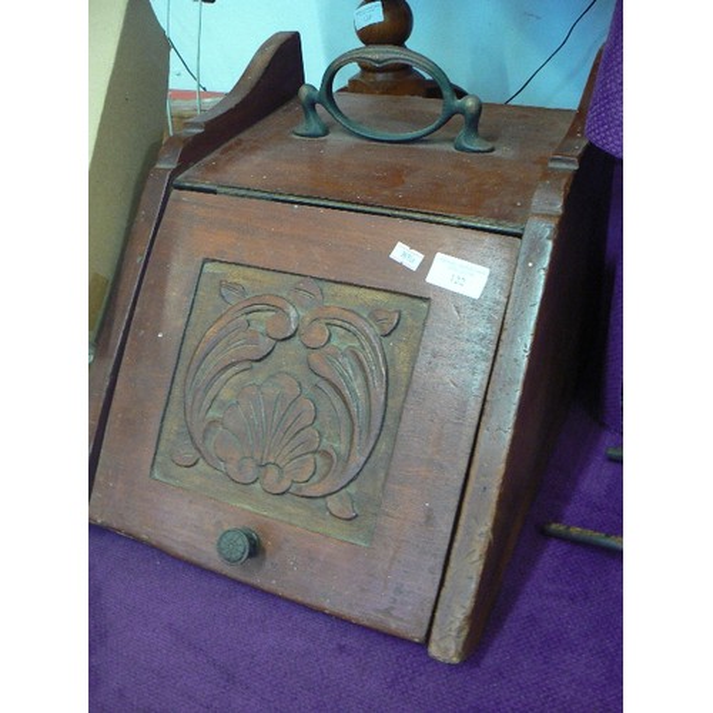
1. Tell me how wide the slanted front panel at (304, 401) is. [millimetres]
295 millimetres
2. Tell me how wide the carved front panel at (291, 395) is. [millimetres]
184 millimetres
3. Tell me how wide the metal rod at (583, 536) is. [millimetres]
10 millimetres
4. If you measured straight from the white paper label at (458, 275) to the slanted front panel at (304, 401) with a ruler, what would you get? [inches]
6.0 inches
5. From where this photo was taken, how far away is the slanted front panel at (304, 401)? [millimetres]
876 millimetres
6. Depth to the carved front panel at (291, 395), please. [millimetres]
880 millimetres
